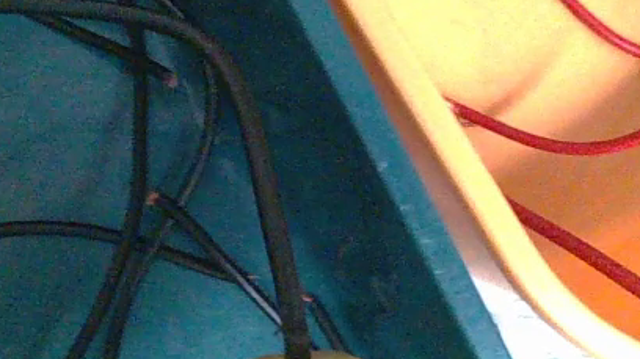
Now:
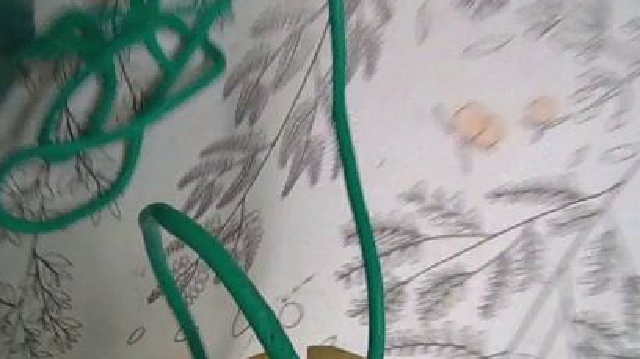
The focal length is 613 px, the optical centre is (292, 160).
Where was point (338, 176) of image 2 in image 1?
out of view
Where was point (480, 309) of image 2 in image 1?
out of view
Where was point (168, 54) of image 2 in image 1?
out of view
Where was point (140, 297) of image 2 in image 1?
out of view
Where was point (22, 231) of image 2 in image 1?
out of view
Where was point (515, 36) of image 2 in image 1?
out of view
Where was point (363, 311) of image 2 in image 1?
out of view
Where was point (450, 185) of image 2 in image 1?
out of view
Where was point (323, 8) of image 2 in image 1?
out of view
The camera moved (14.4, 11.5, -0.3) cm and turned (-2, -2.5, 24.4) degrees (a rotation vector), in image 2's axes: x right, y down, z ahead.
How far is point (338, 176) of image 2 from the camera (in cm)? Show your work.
In image 1: out of view, so can't triangulate
Depth: about 15.8 cm
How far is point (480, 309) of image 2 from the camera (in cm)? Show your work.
In image 1: out of view, so can't triangulate
Depth: about 15.7 cm
